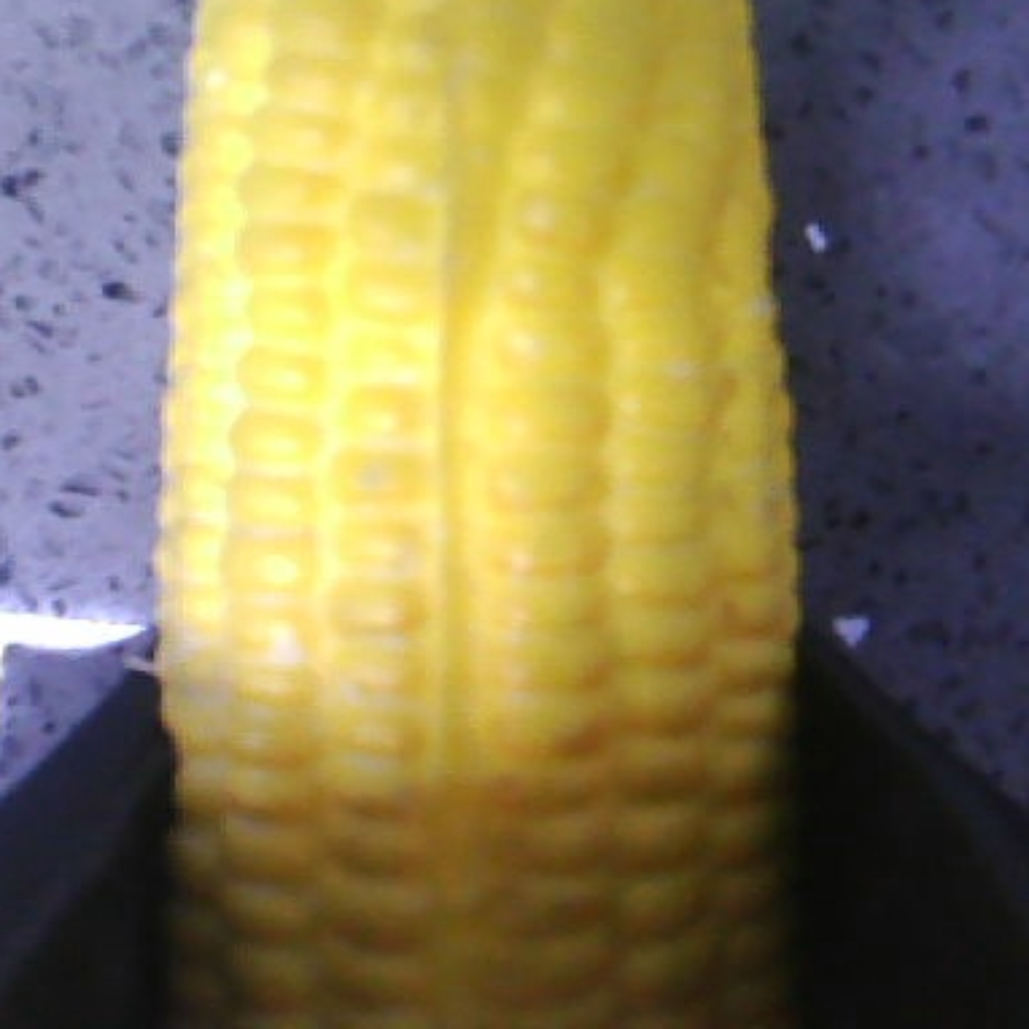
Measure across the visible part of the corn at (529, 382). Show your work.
Actual size ≈ 4.4 cm
Edges: (173, 382), (782, 382)
Size in the image = 782 - 173 = 609 px
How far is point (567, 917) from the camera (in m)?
0.08
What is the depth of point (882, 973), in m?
0.06
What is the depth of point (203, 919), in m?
0.07
